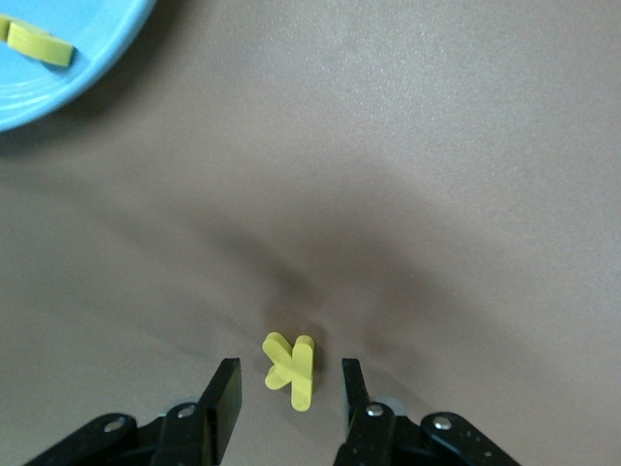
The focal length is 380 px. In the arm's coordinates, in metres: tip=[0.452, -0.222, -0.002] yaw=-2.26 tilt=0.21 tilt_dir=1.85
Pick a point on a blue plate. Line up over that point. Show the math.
Blue plate: pixel (100, 28)
Going straight down, the gripper lands at: (290, 375)
Error right in the image ≈ -0.068 m
Error up in the image ≈ 0.144 m
Image right, in the arm's axes = (cos(yaw), sin(yaw)) = (cos(-2.26), sin(-2.26)) = (-0.636, -0.772)
Image up, in the arm's axes = (-sin(yaw), cos(yaw)) = (0.772, -0.636)
Move = error right × image right + error up × image up = -0.068 × (-0.636, -0.772) + 0.144 × (0.772, -0.636) = (0.154, -0.039) m
New position = tip + move = (0.452, -0.222) + (0.154, -0.039) = (0.606, -0.261) m
Length of the move = √(0.154² + (-0.039)²) = 0.159 m
Lined up before the move (within 0.02 m)? 0.159 ≥ 0.02, so no
